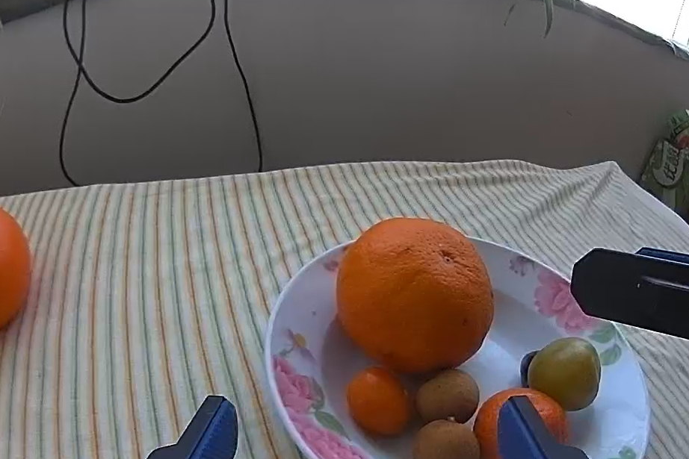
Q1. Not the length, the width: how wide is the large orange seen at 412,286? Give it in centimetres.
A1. 6.7

